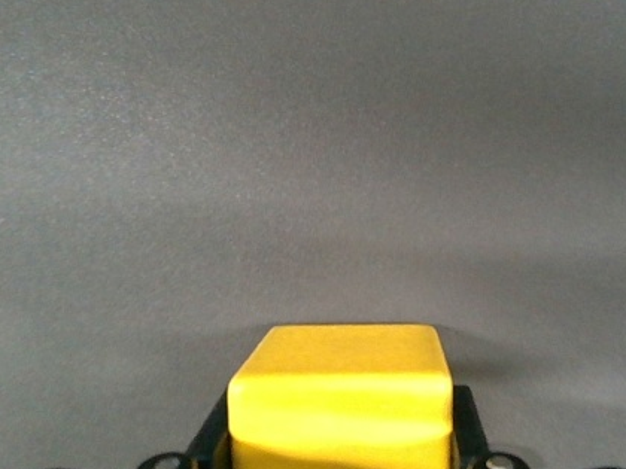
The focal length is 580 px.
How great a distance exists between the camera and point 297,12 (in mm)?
167

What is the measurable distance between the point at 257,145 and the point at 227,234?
28 mm

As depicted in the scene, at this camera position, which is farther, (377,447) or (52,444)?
(52,444)

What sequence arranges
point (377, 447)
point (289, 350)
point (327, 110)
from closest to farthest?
point (377, 447) → point (289, 350) → point (327, 110)

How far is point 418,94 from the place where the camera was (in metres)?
0.165

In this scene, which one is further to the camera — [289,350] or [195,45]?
[195,45]

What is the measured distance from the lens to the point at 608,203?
0.161 meters

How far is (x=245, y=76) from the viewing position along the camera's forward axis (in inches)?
6.70

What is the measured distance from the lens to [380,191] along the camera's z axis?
0.169 meters

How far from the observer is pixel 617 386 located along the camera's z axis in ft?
0.542

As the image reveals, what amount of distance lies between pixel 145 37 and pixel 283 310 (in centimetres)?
9.0

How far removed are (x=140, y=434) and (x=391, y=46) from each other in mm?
139

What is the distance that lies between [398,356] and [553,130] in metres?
0.081

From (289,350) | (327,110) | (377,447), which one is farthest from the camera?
(327,110)

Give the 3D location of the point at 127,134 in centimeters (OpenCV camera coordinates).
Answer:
(-5.4, -3.0, 17.6)

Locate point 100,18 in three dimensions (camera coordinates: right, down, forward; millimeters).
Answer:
(-62, -63, 174)

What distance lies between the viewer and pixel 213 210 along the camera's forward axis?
0.573ft

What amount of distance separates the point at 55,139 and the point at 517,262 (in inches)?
5.58

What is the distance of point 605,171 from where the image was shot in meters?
0.161

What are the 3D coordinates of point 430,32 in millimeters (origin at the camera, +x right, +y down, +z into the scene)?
(34, -59, 163)

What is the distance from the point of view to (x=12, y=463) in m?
0.189

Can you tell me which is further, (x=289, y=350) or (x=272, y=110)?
(x=272, y=110)

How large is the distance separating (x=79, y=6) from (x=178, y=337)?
4.01 inches
